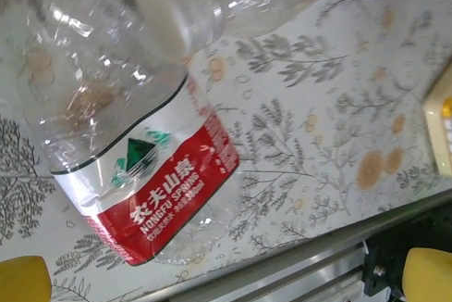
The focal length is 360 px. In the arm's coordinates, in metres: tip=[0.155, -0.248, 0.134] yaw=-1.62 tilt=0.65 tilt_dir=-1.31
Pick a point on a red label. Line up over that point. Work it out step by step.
Red label: at (138, 226)
Where the gripper would land: (118, 184)
Error right in the picture: about 0.008 m
Error up in the picture: about -0.025 m
Picture right, in the arm's axes = (cos(yaw), sin(yaw)) = (cos(-1.62), sin(-1.62)) = (-0.049, -0.999)
Picture up, in the arm's axes = (-sin(yaw), cos(yaw)) = (0.999, -0.049)
Move = error right * picture right + error up * picture up = 0.008 * (-0.049, -0.999) + (-0.025) * (0.999, -0.049) = (-0.025, -0.007) m
Target = tip + move = (0.155, -0.248) + (-0.025, -0.007) = (0.130, -0.255) m
Length of the move = sqrt((-0.025)^2 + (-0.007)^2) = 0.026 m
Lined up already (within 0.02 m)? 0.026 >= 0.02, so no
